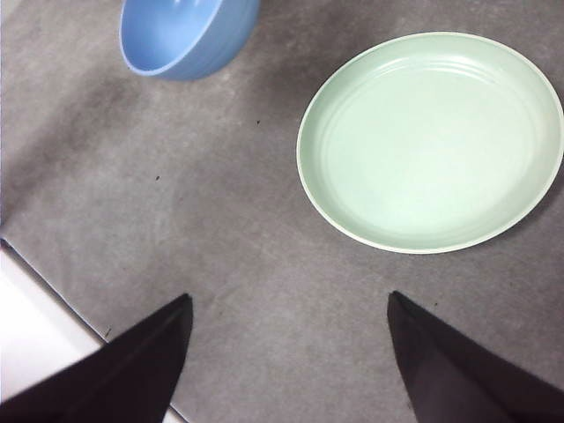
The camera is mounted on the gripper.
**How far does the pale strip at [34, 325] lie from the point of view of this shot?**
Roughly 16 in.

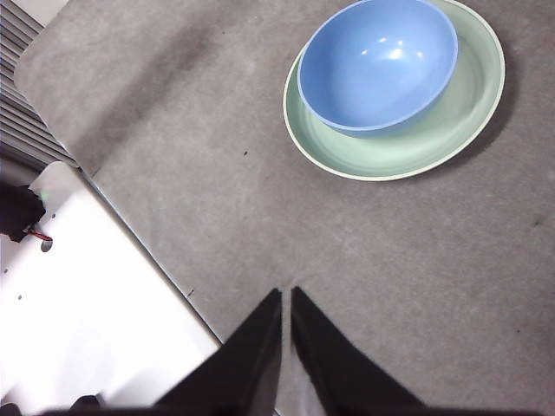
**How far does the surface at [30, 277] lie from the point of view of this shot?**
Roughly 19 in.

